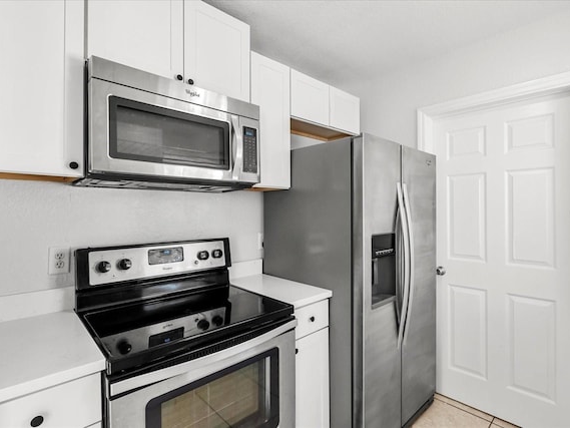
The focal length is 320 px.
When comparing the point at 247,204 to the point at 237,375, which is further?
the point at 247,204

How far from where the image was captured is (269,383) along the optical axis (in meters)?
1.47

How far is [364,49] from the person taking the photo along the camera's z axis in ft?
7.50

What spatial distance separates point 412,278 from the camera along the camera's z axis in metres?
1.94

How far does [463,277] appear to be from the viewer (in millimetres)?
2320

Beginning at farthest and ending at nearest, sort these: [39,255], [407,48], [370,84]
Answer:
[370,84]
[407,48]
[39,255]

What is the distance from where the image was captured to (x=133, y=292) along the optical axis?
159 cm

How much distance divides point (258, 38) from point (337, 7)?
571 millimetres

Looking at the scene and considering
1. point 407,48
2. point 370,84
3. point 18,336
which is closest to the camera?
point 18,336

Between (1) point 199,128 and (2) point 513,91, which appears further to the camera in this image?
(2) point 513,91

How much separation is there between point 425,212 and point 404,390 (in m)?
1.13

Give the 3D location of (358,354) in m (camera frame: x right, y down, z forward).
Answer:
(0.38, 0.73, 1.68)

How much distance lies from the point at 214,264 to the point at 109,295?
0.58m

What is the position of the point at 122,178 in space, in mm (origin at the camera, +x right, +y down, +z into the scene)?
(-657, -142, 1307)

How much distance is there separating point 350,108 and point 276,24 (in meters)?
0.81

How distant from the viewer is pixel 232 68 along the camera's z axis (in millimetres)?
1709

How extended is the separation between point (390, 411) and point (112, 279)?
1670 mm

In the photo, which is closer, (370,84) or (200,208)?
(200,208)

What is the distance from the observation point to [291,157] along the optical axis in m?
2.04

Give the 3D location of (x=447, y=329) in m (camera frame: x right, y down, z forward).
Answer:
(1.21, 0.86, 2.39)

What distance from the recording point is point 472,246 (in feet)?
7.46

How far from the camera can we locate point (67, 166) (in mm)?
1226

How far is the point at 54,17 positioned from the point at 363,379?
6.81 ft
